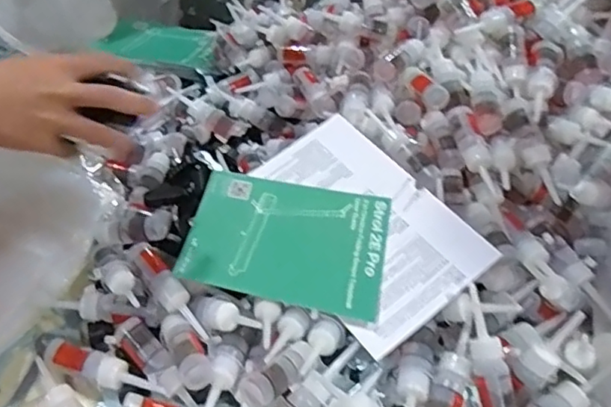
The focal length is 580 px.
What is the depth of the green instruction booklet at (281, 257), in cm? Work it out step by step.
Edges: (187, 234), (383, 265)
True size ≈ 18.0 cm
Apparent size = √((383 − 187)² + (265 − 234)²) = 198 px
Distance from the camera = focal length × true size / apparent size = 580 × 18.0 / 198 = 52.7 cm
